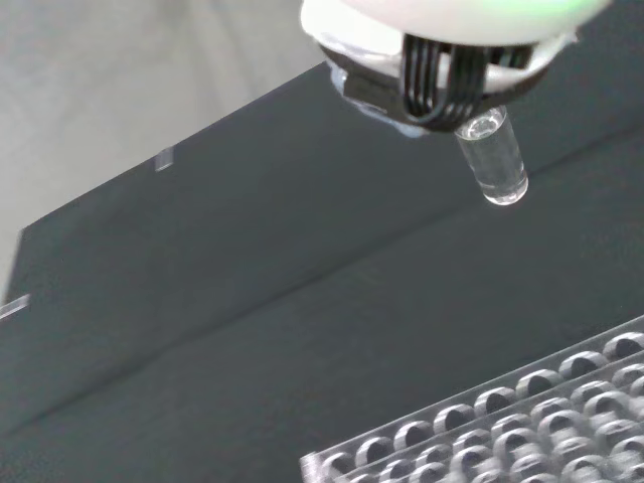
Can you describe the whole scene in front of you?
I'm looking down at a dark, creased surface held with bits of clear tape, with a lighter grey area beyond it. A clear plastic rack with rows of round holes sits at the lower right. A small clear vial is near the white and black gripper at the top.

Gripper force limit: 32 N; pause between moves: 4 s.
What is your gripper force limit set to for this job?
32 N

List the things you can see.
Gripper, clear vial, clear rack, dark surface, tape pieces

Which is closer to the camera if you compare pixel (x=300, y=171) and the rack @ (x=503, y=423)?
rack @ (x=503, y=423)

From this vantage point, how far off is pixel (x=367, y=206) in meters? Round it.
0.57

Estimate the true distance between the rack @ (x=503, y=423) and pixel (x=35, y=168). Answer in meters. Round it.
1.07

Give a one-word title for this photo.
Labware

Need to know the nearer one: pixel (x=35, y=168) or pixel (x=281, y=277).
pixel (x=281, y=277)

